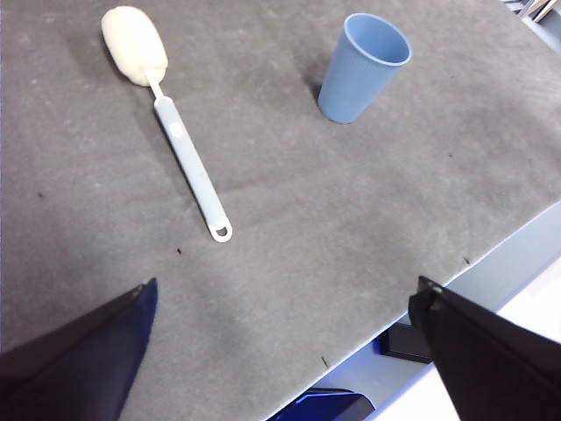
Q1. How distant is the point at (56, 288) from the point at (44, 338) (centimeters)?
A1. 24.4 centimeters

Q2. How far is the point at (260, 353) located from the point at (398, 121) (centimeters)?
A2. 37.2 centimeters

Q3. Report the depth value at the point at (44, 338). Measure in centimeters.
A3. 9.2 centimeters

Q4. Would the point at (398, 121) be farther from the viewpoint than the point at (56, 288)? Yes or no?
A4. Yes

